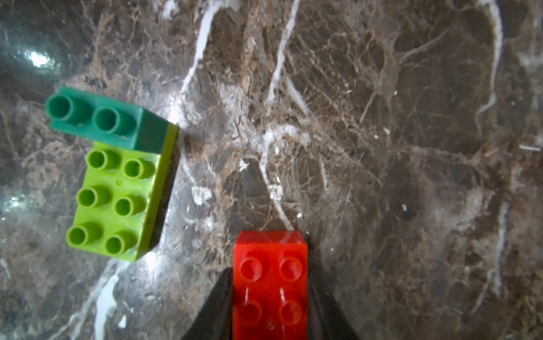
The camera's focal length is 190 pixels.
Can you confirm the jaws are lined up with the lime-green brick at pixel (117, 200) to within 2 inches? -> No.
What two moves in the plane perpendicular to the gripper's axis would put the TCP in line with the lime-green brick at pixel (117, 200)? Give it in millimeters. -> Left by 69 millimeters, up by 39 millimeters.
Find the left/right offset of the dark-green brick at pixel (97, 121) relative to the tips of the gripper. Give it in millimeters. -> Left by 61 millimeters.
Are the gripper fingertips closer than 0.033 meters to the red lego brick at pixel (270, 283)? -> Yes.
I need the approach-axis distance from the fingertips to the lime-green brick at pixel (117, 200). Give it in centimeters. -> Around 0.6 centimeters.
